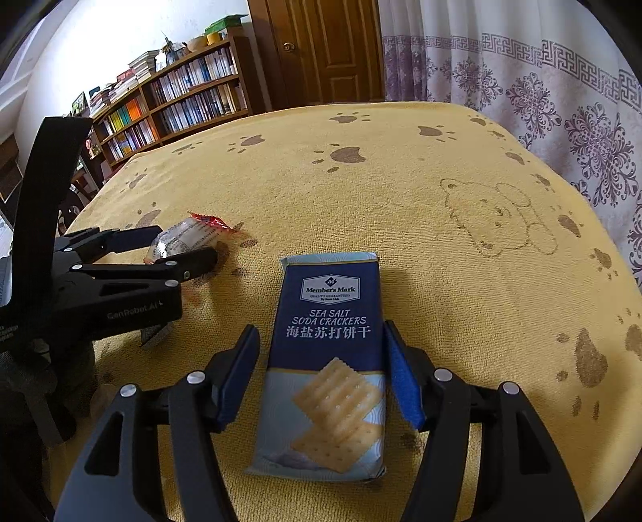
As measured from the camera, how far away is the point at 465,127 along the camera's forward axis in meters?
0.293

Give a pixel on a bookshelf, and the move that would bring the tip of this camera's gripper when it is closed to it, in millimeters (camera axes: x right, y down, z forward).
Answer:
[176, 99], offset (-984, -1175, 1080)

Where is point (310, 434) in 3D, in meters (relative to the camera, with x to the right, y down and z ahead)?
(-0.003, 0.066, 0.080)

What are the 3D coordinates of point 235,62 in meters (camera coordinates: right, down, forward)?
(-0.509, -1.228, 1.058)

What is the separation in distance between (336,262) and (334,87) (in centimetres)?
165.1

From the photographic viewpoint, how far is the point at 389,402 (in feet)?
0.324

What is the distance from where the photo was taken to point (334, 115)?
0.360 meters

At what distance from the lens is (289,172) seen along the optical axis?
0.243 meters

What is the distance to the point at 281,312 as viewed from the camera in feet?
0.395

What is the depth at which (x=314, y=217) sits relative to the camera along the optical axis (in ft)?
0.621

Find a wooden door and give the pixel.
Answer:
(321, 47)

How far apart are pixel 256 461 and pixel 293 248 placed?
0.133 m

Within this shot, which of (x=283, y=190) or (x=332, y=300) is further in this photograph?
(x=283, y=190)

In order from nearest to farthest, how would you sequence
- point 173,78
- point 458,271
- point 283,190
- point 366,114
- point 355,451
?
point 355,451 → point 458,271 → point 283,190 → point 366,114 → point 173,78

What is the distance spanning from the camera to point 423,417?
0.061m

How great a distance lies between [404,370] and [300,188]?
181 millimetres

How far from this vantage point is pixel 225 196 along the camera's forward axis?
0.233 m

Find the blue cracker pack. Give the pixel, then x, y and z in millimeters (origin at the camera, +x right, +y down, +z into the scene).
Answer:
[327,353], at (4, 39, 103)

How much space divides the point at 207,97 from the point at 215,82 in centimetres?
14.8

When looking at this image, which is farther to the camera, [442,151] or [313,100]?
[313,100]

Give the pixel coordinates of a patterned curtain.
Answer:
(522, 81)
